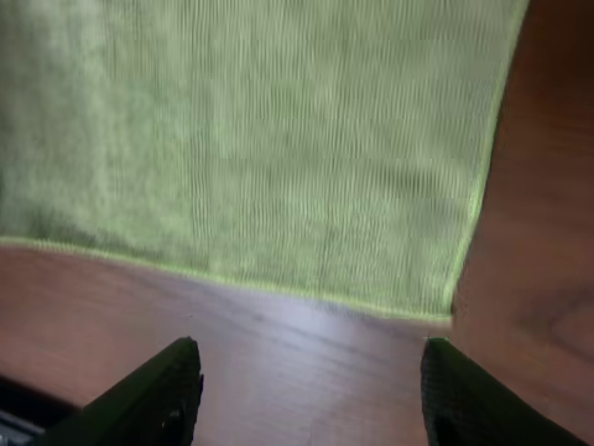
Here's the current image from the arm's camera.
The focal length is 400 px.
[request] Which lies at a shorter distance from the camera: the spot at pixel <555, 300> or the spot at pixel <68, 25>?
[reply] The spot at pixel <555, 300> is in front.
[request] When you look at this picture and think about how far things are from the camera, which would you say is nearer, the spot at pixel <340, 50> or the spot at pixel <202, 140>?
[reply] The spot at pixel <340, 50> is closest.
[request] Is the spot at pixel <552, 281> or the spot at pixel <188, 203> the nearer one?
[reply] The spot at pixel <552, 281>, it seems.
[request] 100 mm — is the spot at pixel <511, 294> closer than that to the camera?
[reply] no
[request] How far do you reckon the spot at pixel <188, 203> is from the spot at pixel <68, 25> (millimeters)?
[reply] It comes to 110 mm.
[request] What's the spatial distance between the spot at pixel <511, 294> and the spot at pixel <340, 50> (millimeters)?
[reply] Around 135 mm, point to point.
